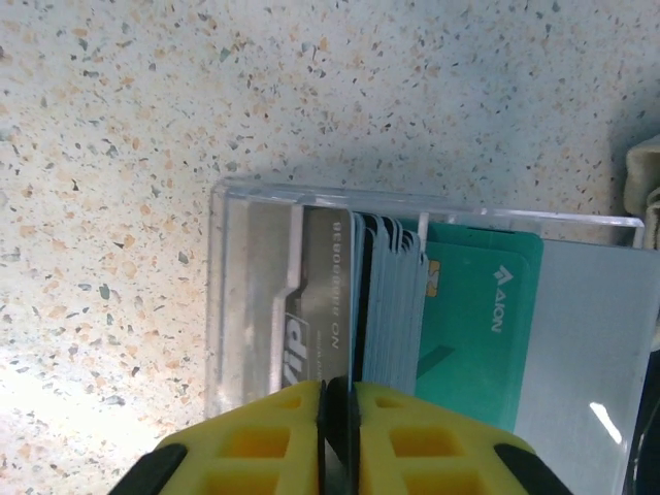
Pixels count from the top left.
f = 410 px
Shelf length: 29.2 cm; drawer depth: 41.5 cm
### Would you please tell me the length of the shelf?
29.2 cm

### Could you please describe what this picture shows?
A yellow and black gripper reaches over a clear plastic box holding a stack of cards, including a green one, on a speckled light-coloured surface.

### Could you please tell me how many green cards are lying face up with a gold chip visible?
One green card

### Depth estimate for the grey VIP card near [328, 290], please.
8.5 cm.

